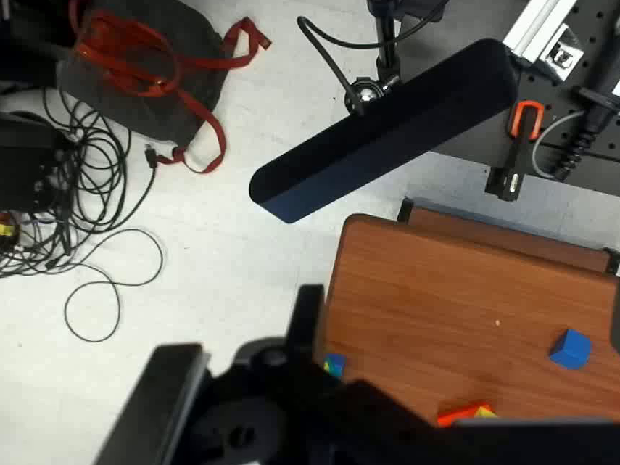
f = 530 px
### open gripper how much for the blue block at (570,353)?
4 centimetres

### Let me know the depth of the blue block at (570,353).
57 centimetres

